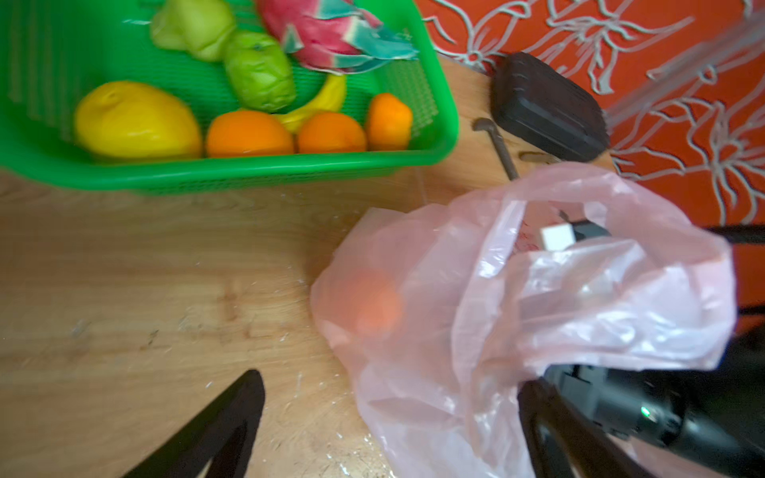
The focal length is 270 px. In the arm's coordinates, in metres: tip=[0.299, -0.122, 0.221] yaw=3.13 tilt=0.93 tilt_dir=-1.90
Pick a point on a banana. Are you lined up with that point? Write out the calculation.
Banana: at (327, 97)
Spot straight below the gripper: (306, 364)
Error right in the image ~ -0.013 m (as if seen from straight overhead; perspective puts the point's pixel right of the landing spot)
Error up in the image ~ 0.274 m
Image right, in the arm's axes = (cos(yaw), sin(yaw)) = (cos(3.13), sin(3.13)) = (-1.000, 0.012)
Image up, in the arm's axes = (-sin(yaw), cos(yaw)) = (-0.012, -1.000)
Move = error right * image right + error up * image up = -0.013 * (-1.000, 0.012) + 0.274 * (-0.012, -1.000) = (0.010, -0.274) m
Target = tip + move = (0.299, -0.122) + (0.010, -0.274) = (0.309, -0.396) m
Length of the move = sqrt(0.010**2 + (-0.274)**2) = 0.274 m
Lined up (within 0.02 m)? 0.274 >= 0.02, so no
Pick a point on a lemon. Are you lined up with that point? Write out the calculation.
Lemon: at (136, 120)
Spot straight below the gripper: (306, 364)
Error right in the image ~ -0.152 m
Error up in the image ~ 0.158 m
Image right, in the arm's axes = (cos(yaw), sin(yaw)) = (cos(3.13), sin(3.13)) = (-1.000, 0.012)
Image up, in the arm's axes = (-sin(yaw), cos(yaw)) = (-0.012, -1.000)
Move = error right * image right + error up * image up = -0.152 * (-1.000, 0.012) + 0.158 * (-0.012, -1.000) = (0.150, -0.160) m
Target = tip + move = (0.299, -0.122) + (0.150, -0.160) = (0.449, -0.282) m
Length of the move = sqrt(0.150**2 + (-0.160)**2) = 0.219 m
Lined up (within 0.02 m)? 0.219 >= 0.02, so no
